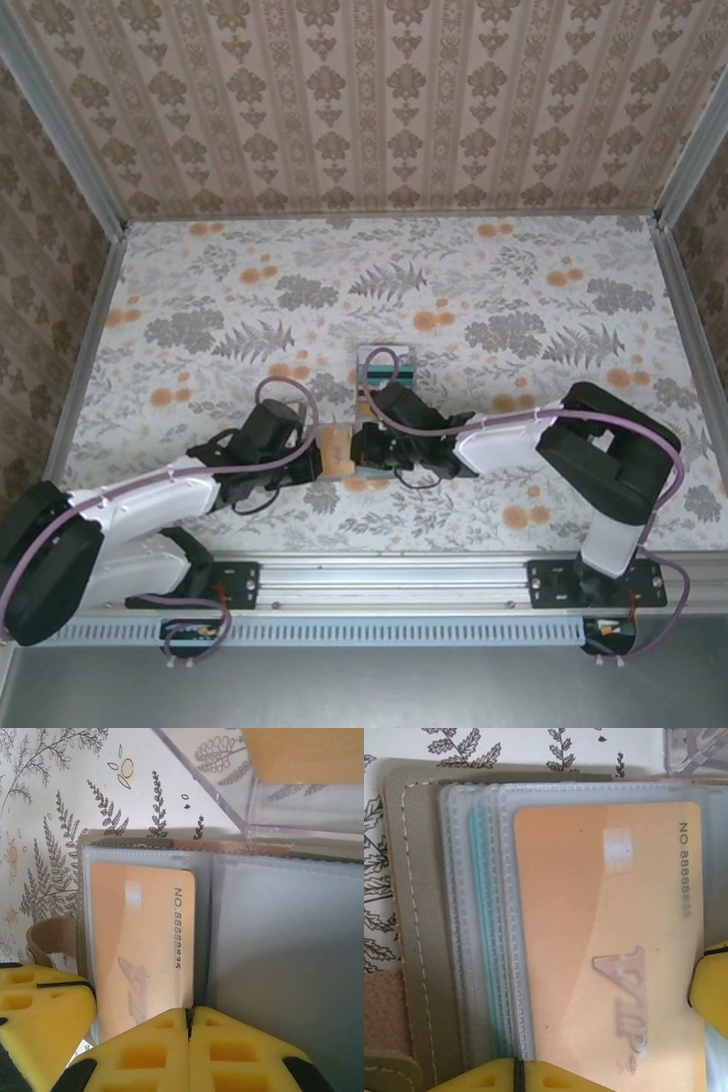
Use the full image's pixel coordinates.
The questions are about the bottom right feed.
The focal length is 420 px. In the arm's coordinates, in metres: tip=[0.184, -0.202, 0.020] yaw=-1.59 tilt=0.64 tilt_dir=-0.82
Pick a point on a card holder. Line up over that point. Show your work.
Card holder: at (419, 918)
Going straight down, the gripper lands at: (501, 1069)
Error right in the picture ~ -0.021 m
Error up in the picture ~ 0.037 m
Picture right, in the arm's axes = (cos(yaw), sin(yaw)) = (cos(-1.59), sin(-1.59)) = (-0.019, -1.000)
Picture up, in the arm's axes = (-sin(yaw), cos(yaw)) = (1.000, -0.019)
Move = error right * picture right + error up * picture up = -0.021 * (-0.019, -1.000) + 0.037 * (1.000, -0.019) = (0.037, 0.020) m
Goal = tip + move = (0.184, -0.202) + (0.037, 0.020) = (0.221, -0.182) m
Length of the move = sqrt(0.037**2 + 0.020**2) = 0.042 m
Lined up already (within 0.02 m)? 0.042 >= 0.02, so no
